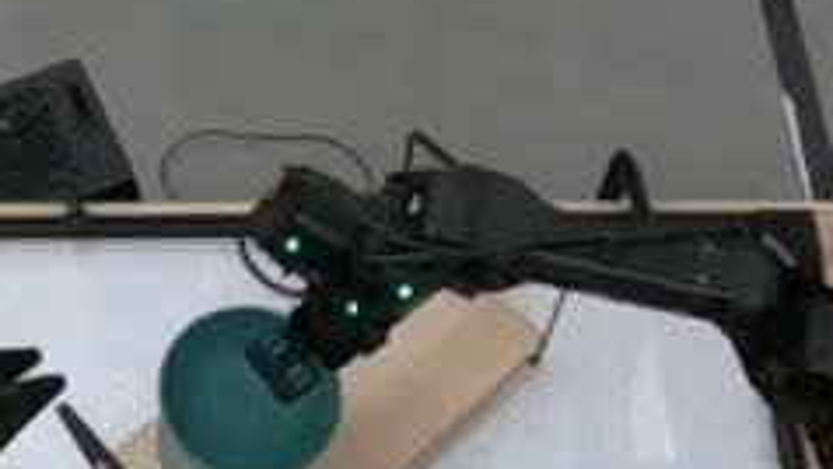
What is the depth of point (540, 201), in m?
0.711
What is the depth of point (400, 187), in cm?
74.6
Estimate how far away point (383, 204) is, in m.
0.747
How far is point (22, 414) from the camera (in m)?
0.760
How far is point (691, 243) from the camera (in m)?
0.699
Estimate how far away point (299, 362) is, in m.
0.824
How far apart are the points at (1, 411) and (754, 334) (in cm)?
49.4
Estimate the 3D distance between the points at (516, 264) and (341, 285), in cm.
16.2
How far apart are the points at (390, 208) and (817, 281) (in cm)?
28.7
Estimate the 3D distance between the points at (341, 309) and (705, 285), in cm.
26.4
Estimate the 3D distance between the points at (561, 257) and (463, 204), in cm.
7.0
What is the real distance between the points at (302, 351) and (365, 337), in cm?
5.2
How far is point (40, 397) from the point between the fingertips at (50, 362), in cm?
4.2
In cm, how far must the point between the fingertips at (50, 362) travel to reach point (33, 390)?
4.4
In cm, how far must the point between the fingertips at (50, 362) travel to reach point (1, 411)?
6.3
